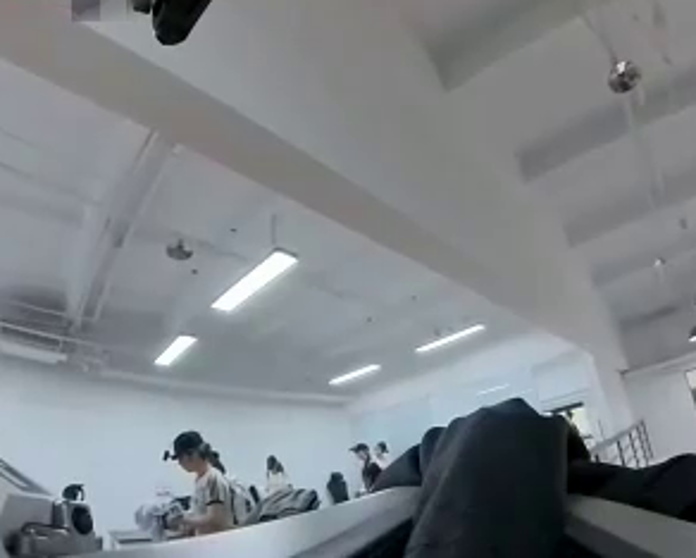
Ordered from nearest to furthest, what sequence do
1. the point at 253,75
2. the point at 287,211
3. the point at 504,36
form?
the point at 253,75
the point at 504,36
the point at 287,211

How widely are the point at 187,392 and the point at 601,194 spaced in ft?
25.06

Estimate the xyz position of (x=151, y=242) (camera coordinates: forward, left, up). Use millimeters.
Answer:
(4146, 2196, 419)

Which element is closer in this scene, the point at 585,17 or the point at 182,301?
the point at 585,17

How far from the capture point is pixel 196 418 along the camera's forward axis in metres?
6.90

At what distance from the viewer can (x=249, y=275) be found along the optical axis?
341.8 centimetres

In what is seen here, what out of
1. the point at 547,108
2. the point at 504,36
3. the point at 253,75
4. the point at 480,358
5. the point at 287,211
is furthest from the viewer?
the point at 480,358

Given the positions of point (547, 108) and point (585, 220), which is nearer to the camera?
point (547, 108)

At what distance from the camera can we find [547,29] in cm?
191.4

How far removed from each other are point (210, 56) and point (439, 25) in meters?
1.73

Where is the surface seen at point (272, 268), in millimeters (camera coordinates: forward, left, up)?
(3338, 658, 95)

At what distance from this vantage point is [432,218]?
1.73m

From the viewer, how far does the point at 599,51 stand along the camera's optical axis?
2.08 meters

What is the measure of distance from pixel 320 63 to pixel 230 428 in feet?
23.56

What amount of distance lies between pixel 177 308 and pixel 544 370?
5815mm

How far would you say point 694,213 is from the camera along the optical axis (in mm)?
3361

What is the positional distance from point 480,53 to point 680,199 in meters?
3.24

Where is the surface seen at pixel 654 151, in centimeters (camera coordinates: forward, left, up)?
(281.3, -306.9, 147.1)

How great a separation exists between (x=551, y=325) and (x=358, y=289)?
2915 mm

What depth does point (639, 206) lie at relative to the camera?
3535mm

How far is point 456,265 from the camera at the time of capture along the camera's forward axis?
6.344 feet

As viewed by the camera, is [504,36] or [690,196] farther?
[690,196]

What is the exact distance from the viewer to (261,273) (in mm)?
3390
